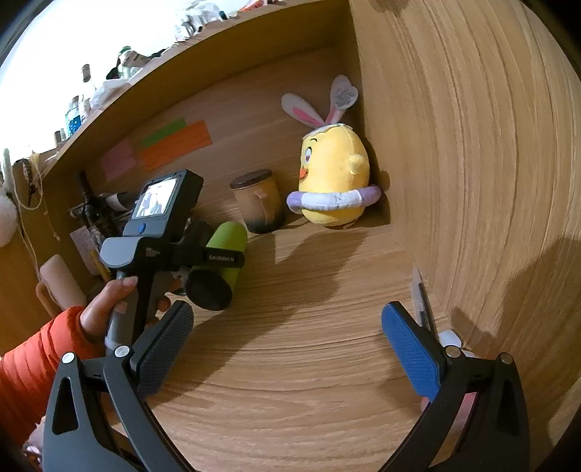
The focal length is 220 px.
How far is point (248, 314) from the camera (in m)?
0.264
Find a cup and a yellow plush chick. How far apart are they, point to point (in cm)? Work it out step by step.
Cup: pixel (255, 190), depth ≈ 41.4 cm
Yellow plush chick: pixel (333, 154), depth ≈ 31.7 cm
Offset in the image plane ≈ 13.6 cm
Depth offset = 41.4 - 31.7 = 9.7 cm
Straight-line distance = sqrt(offset in the image plane^2 + depth offset^2) = sqrt(13.6^2 + 9.7^2) = 16.7 cm
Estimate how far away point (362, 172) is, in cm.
31.8
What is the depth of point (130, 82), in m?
0.207
